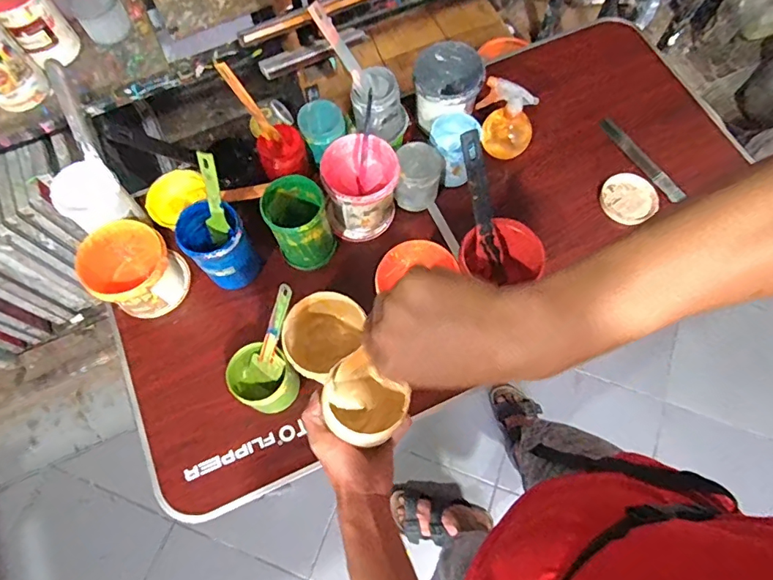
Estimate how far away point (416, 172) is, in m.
0.826
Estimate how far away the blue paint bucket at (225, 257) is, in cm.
80.7
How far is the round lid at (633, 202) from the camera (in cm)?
91.0
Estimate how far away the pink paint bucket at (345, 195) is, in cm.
85.4
